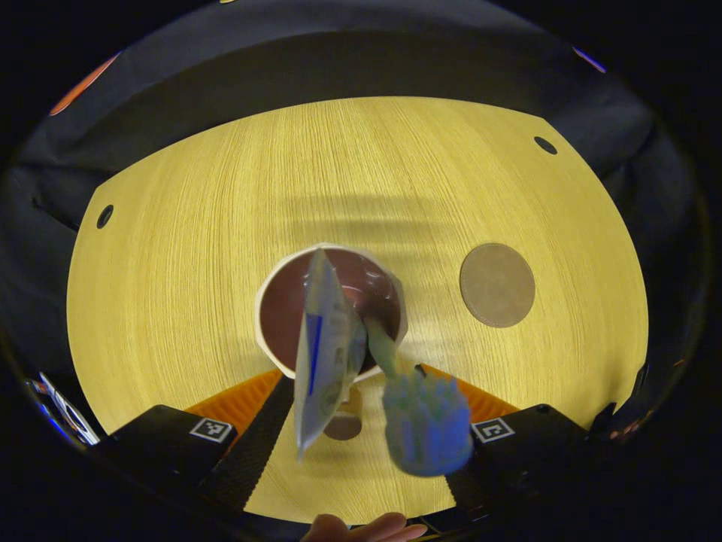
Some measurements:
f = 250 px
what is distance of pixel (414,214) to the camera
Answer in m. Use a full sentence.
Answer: Pixel (414,214) lies at roughly 0.31 metres from the camera.
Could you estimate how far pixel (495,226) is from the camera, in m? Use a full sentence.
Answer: Looking through the camera, pixel (495,226) is about 0.30 metres away.
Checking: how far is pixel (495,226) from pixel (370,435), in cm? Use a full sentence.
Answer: A straight line from pixel (495,226) to pixel (370,435) would be 35 centimetres long.
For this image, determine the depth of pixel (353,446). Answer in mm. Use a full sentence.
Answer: The z-distance from the camera to pixel (353,446) is 213 millimetres.
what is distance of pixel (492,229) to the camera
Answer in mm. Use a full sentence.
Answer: The distance between the lens and pixel (492,229) is 298 millimetres.
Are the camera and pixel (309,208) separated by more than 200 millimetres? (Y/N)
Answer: Y.
